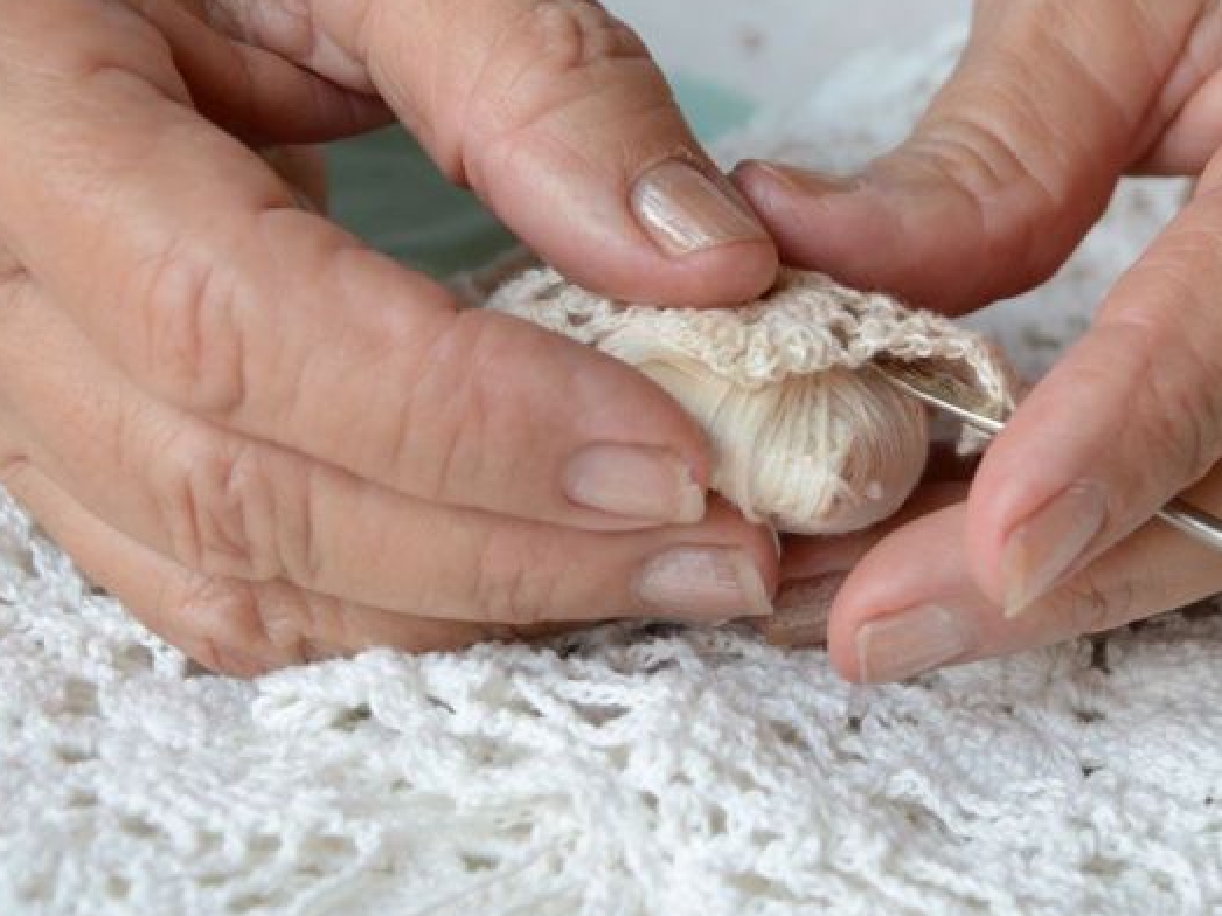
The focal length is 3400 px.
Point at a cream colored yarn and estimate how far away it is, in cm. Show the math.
Location: (788, 386)
Endpoints: (489, 302), (970, 438)
Apparent size = √((970 - 489)² + (438 - 302)²) = 500 px
Physical size ≈ 6.0 cm
Distance from the camera = focal length · physical size / apparent size = 3400 · 6.0 / 500 = 40.8 cm
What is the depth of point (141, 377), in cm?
39.0
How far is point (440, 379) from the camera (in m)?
0.381
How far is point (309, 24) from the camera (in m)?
0.429
